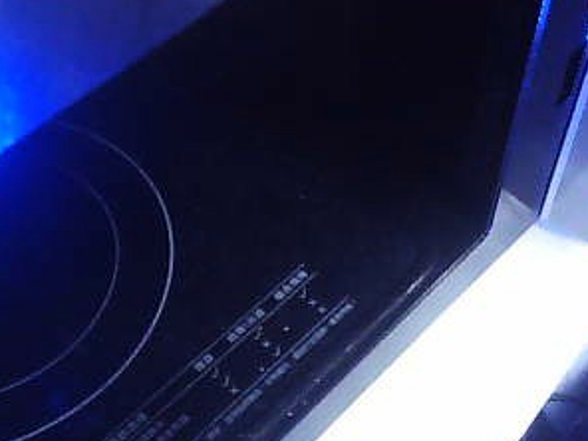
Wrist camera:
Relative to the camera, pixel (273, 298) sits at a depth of 348 millimetres.
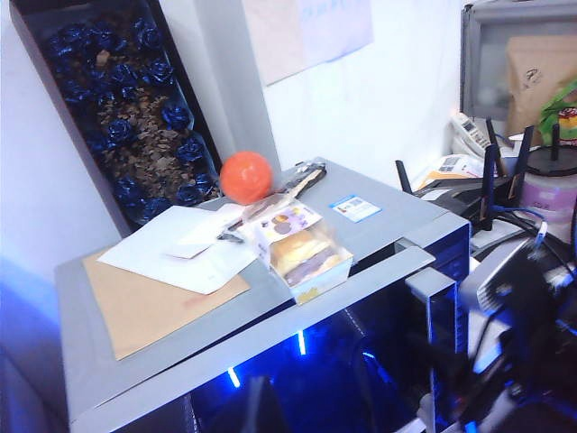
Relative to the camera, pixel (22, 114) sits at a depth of 717 millimetres.
